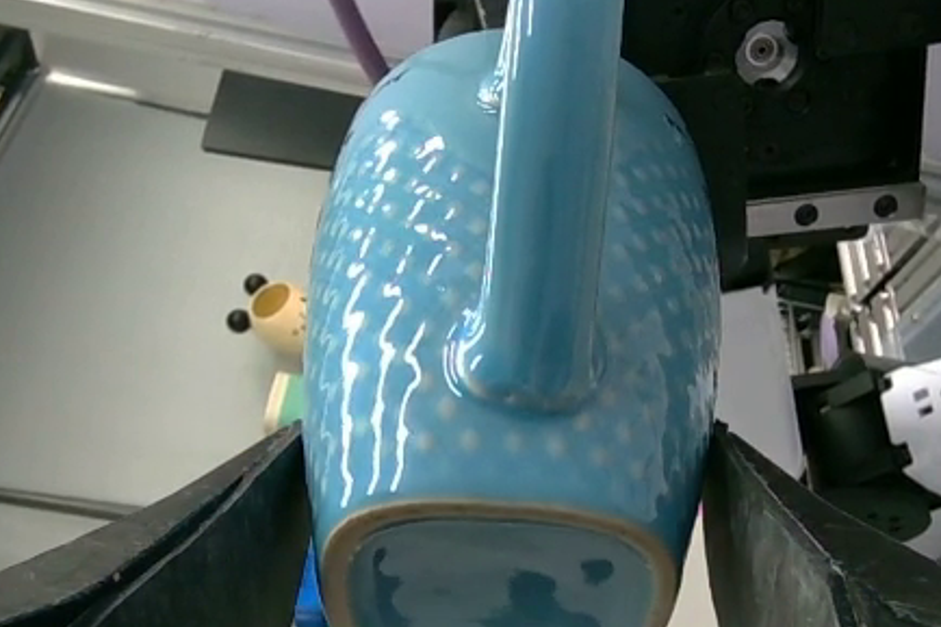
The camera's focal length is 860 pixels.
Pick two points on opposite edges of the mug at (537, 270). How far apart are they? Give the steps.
Actual size: about 6.6 cm
Edges: (314, 255), (716, 282)
Apparent size = sqrt((716 - 314)^2 + (282 - 255)^2) = 403 px
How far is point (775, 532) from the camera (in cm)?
9.9
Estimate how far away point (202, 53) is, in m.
0.647
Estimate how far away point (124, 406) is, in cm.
258.3
